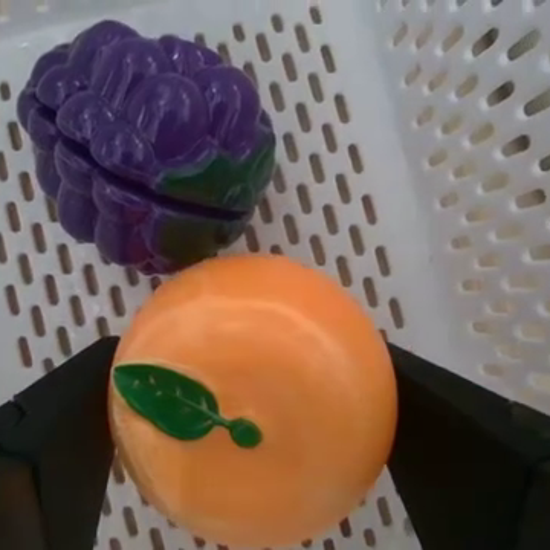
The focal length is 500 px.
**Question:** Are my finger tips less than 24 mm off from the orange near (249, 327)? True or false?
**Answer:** False

